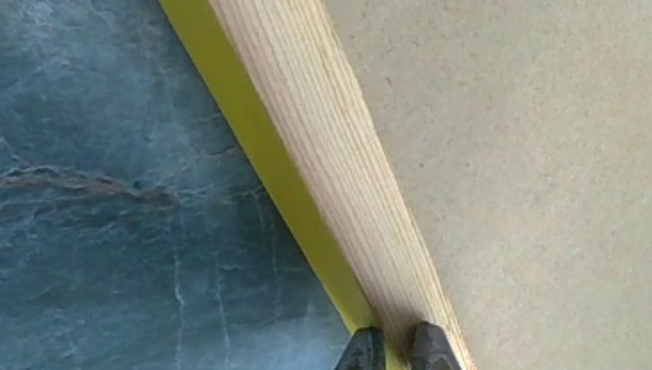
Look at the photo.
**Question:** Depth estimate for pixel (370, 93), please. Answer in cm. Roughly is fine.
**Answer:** That's 14 cm.

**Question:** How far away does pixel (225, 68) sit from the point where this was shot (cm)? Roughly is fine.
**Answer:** I'd estimate 12 cm.

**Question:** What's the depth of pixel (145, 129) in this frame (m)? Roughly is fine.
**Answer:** Roughly 0.12 m from the viewpoint.

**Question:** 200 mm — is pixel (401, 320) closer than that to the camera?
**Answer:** yes

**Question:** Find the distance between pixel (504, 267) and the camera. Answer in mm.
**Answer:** Maybe 178 mm.

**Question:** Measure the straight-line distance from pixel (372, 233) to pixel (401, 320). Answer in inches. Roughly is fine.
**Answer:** Somewhere around 1 in.

